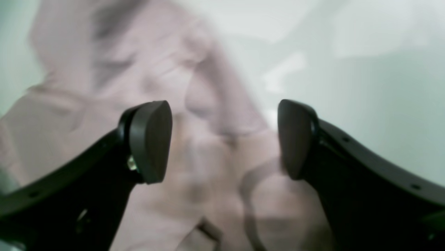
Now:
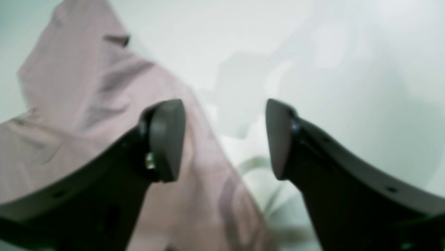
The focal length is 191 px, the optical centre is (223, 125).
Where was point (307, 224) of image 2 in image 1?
hidden
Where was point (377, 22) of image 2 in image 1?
out of view
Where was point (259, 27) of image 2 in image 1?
out of view
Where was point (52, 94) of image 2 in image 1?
[65, 52]
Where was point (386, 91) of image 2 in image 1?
out of view
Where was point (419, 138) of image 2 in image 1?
out of view
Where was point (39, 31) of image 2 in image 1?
out of view
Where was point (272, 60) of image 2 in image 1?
out of view
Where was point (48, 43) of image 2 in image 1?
out of view
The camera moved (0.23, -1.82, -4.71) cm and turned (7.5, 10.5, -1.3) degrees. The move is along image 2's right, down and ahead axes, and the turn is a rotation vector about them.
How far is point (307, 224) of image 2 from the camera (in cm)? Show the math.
Match in image 1: hidden, so can't triangulate
Depth by eye ≈ 15.4 cm
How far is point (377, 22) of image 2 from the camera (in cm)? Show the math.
Match in image 1: out of view, so can't triangulate
Depth by eye ≈ 12.6 cm
